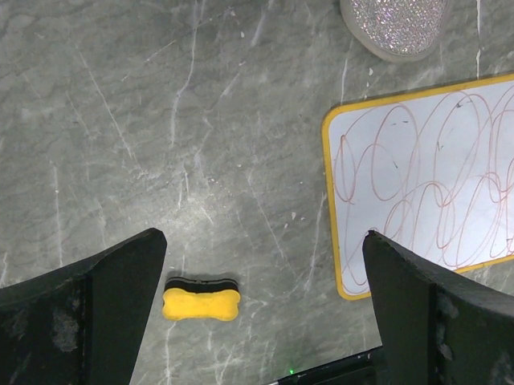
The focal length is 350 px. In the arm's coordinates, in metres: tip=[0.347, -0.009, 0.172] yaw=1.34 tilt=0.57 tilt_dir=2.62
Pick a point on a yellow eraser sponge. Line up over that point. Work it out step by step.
Yellow eraser sponge: at (195, 298)
Spot straight below the gripper: (236, 151)
Error right in the picture ≈ -0.044 m
Error up in the picture ≈ -0.138 m
Picture right, in the arm's axes = (cos(yaw), sin(yaw)) = (cos(1.34), sin(1.34)) = (0.229, 0.973)
Picture up, in the arm's axes = (-sin(yaw), cos(yaw)) = (-0.973, 0.229)
Move = error right × picture right + error up × picture up = -0.044 × (0.229, 0.973) + (-0.138) × (-0.973, 0.229) = (0.124, -0.074) m
Goal = tip + move = (0.347, -0.009) + (0.124, -0.074) = (0.471, -0.083) m
Length of the move = √(0.124² + (-0.074)²) = 0.144 m
Lined up before the move (within 0.02 m)? 0.144 ≥ 0.02, so no
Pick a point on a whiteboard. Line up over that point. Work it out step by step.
Whiteboard: at (463, 160)
Spot straight below the gripper: (236, 151)
Error right in the picture ≈ 0.223 m
Error up in the picture ≈ -0.016 m
Picture right, in the arm's axes = (cos(yaw), sin(yaw)) = (cos(1.34), sin(1.34)) = (0.229, 0.973)
Picture up, in the arm's axes = (-sin(yaw), cos(yaw)) = (-0.973, 0.229)
Move = error right × picture right + error up × picture up = 0.223 × (0.229, 0.973) + (-0.016) × (-0.973, 0.229) = (0.067, 0.213) m
Goal = tip + move = (0.347, -0.009) + (0.067, 0.213) = (0.414, 0.204) m
Length of the move = √(0.067² + 0.213²) = 0.223 m
Lined up before the move (within 0.02 m)? 0.223 ≥ 0.02, so no
